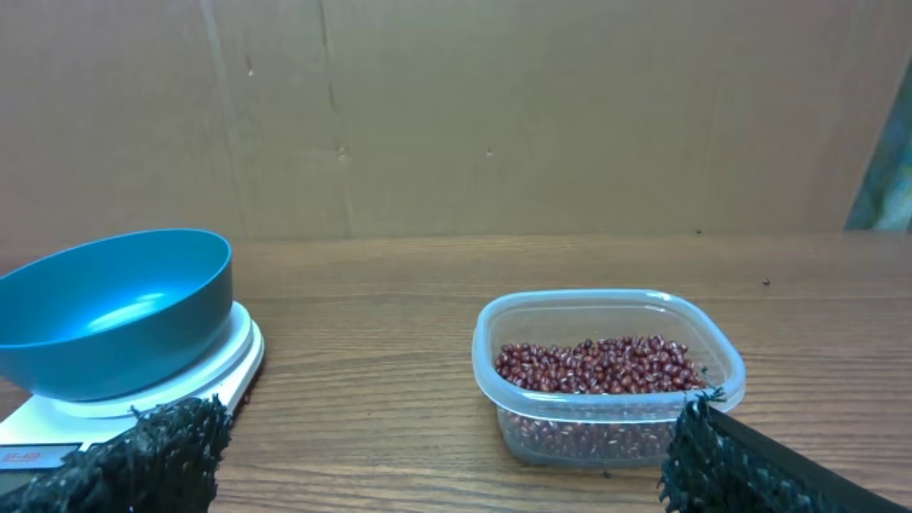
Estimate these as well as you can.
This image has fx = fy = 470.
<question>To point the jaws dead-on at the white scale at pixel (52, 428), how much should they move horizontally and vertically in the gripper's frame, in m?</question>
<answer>Aligning the claw with the white scale at pixel (52, 428) in the gripper's own frame takes 0.273 m left and 0.166 m down.</answer>
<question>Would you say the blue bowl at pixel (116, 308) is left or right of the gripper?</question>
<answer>The lateral correction needed for the blue bowl at pixel (116, 308) is to the left.</answer>
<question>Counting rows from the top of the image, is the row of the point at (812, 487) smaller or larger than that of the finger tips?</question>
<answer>The row number is larger for the point at (812, 487).</answer>
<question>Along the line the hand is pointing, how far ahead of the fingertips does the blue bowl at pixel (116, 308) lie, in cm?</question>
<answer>The approach-axis offset between the TCP and the blue bowl at pixel (116, 308) is 26.9 cm.</answer>
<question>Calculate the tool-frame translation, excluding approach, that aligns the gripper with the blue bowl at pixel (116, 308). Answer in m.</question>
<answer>To line the gripper up with the blue bowl at pixel (116, 308) in its own frame, it should move 0.293 m left and 0.137 m down.</answer>
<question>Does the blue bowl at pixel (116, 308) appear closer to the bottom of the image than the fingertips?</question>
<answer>No.</answer>
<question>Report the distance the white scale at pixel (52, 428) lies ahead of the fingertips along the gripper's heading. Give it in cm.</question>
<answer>The fingertips would draw level with the white scale at pixel (52, 428) after a forward move of 16.1 cm.</answer>
